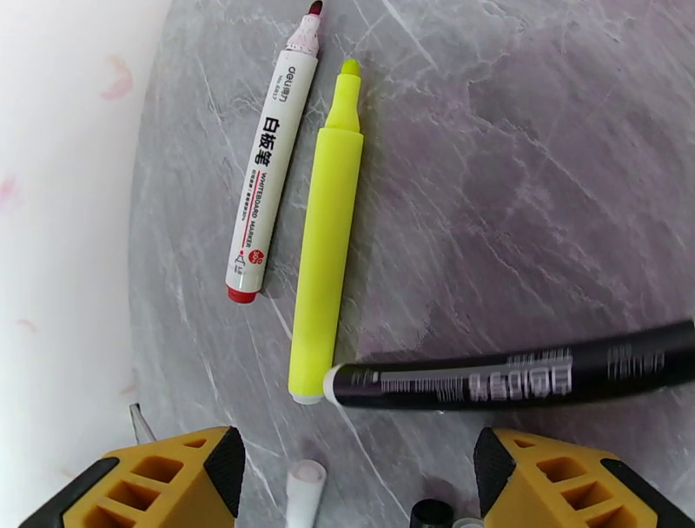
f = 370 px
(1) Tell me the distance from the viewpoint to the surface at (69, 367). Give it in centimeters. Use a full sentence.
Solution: The camera sees the surface at (69, 367) at a depth of 35.8 centimeters.
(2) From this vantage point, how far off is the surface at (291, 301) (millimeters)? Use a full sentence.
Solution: The range from the camera to the surface at (291, 301) is 148 millimeters.
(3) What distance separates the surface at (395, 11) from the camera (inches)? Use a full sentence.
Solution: Seen from the camera, the surface at (395, 11) lies at a depth of 4.0 inches.
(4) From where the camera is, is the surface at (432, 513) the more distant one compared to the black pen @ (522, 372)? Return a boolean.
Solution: true
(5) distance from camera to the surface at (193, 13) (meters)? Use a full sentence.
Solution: From where the picture was taken, the surface at (193, 13) is about 0.218 meters away.
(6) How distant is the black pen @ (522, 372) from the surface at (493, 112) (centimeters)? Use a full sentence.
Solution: Going straight from the surface at (493, 112) to the black pen @ (522, 372) covers 6.6 centimeters.
